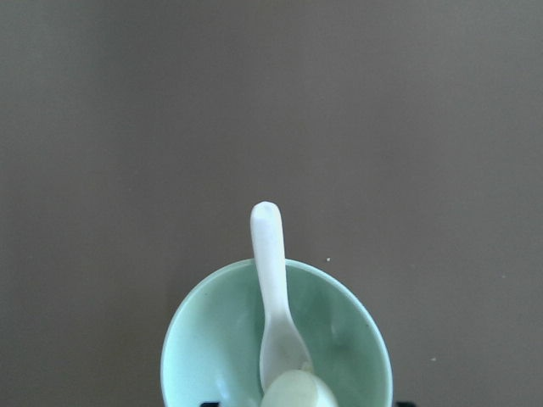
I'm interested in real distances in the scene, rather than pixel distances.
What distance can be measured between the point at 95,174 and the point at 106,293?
96mm

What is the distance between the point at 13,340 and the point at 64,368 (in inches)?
2.12

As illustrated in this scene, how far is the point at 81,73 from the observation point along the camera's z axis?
32.8 centimetres

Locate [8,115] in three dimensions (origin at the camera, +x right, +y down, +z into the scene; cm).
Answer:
(-23.0, -7.6, 34.1)

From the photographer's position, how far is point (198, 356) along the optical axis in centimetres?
24.8

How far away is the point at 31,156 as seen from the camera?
33.3 centimetres

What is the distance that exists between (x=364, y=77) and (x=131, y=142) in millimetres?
186

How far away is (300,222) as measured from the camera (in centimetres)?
27.9

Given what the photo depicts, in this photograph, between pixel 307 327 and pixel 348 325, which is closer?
pixel 348 325

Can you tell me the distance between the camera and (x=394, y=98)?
0.888 feet

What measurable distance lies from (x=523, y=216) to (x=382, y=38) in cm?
15.1

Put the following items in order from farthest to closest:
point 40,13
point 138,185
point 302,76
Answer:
point 40,13 > point 138,185 > point 302,76

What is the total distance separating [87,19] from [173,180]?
160mm

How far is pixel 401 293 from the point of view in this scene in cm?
26.2

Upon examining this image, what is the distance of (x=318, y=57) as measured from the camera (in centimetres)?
28.4

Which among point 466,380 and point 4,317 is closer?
point 466,380

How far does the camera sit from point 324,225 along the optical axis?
10.85 inches

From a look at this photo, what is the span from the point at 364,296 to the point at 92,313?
0.694ft

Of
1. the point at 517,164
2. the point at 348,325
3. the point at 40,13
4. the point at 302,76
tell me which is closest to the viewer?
the point at 348,325

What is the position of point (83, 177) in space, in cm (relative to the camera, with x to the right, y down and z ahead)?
(-15.4, -2.0, 32.0)

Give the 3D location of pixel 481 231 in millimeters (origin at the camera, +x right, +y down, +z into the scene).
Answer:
(135, 19, 253)

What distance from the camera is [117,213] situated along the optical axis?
1.022ft

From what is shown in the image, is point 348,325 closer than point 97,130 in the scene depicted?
Yes
